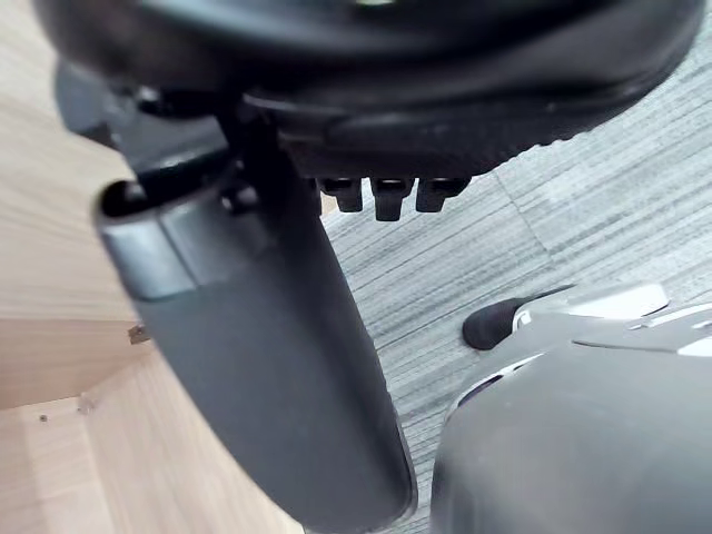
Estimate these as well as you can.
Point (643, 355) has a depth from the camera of 11.2cm.
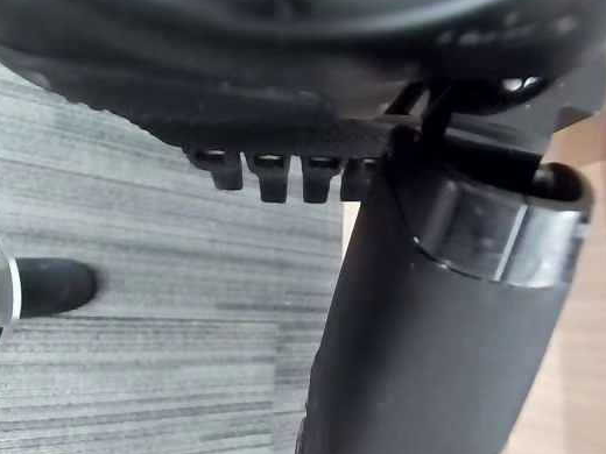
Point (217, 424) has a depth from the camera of 49.5cm.
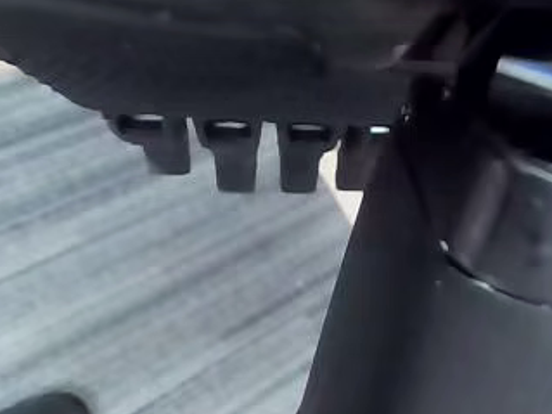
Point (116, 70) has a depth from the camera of 6.6cm.
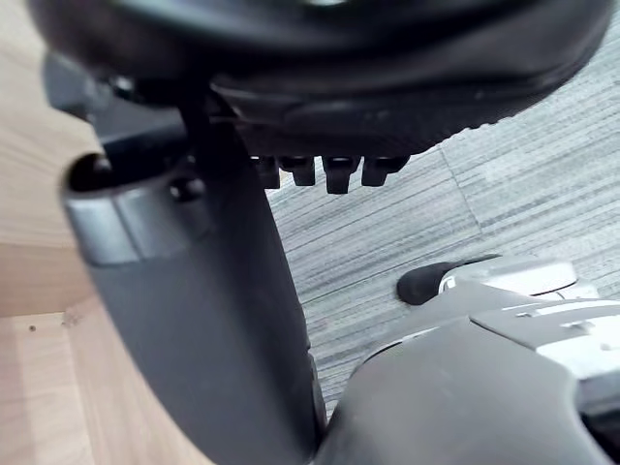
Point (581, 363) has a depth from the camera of 9.9cm.
